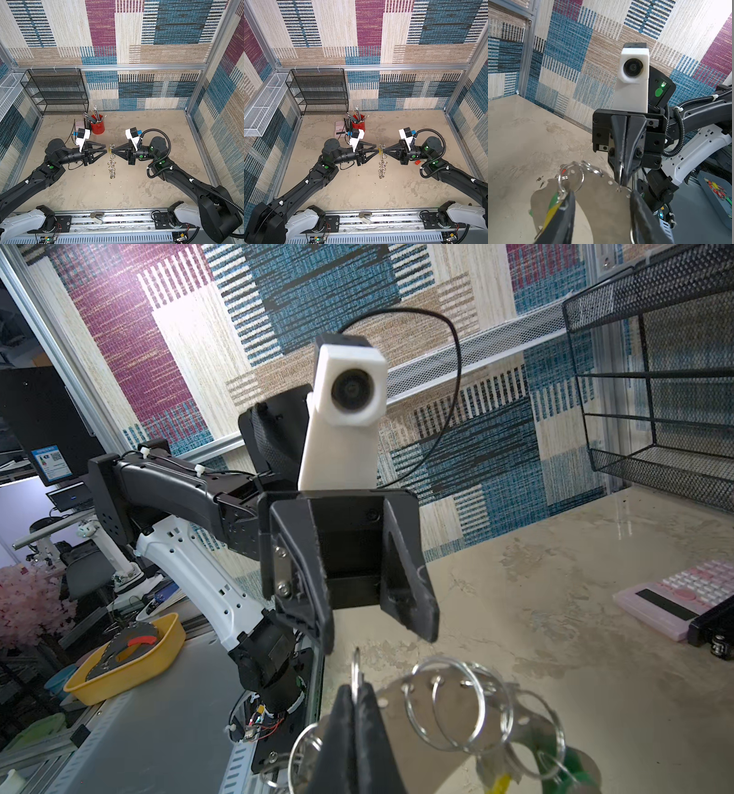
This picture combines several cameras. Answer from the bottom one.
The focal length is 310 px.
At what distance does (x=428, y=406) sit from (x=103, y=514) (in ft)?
1.981

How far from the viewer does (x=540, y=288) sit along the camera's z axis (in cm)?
61.7

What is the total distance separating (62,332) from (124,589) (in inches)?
36.25

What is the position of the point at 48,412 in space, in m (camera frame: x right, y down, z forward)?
(-0.717, -0.224, 0.663)

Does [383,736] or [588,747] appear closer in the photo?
[383,736]

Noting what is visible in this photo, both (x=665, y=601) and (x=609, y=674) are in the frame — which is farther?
(x=665, y=601)

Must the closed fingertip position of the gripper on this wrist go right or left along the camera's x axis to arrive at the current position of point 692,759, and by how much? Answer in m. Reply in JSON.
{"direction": "right", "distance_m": 0.294}

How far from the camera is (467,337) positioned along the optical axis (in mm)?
616

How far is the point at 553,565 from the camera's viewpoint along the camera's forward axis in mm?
565

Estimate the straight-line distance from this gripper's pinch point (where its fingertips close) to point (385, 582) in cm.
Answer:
9.7

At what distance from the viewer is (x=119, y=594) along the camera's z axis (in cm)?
118.9

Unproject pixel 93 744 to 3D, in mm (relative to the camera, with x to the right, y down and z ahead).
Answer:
(-532, 410, 584)

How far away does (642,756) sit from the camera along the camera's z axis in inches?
11.94

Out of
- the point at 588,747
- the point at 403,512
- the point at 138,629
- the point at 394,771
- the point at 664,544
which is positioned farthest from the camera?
the point at 138,629

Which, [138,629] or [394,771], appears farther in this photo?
[138,629]

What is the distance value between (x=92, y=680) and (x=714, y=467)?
1.267m

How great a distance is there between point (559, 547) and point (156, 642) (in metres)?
0.926

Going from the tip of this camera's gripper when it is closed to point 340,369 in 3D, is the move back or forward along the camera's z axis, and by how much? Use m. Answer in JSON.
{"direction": "forward", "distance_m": 0.058}

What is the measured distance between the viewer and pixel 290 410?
23.6 cm

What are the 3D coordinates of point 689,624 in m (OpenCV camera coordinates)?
(0.359, 0.109, 0.362)

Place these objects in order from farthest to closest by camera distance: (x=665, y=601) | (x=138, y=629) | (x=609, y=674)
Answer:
(x=138, y=629)
(x=665, y=601)
(x=609, y=674)

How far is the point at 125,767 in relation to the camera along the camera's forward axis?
509mm

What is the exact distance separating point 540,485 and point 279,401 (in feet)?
2.292

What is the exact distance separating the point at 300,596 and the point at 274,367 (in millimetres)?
600

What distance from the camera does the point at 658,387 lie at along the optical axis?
58.4cm

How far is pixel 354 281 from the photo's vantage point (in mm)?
593

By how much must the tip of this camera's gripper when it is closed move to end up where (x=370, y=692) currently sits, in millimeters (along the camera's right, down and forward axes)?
(6, -5, -10)
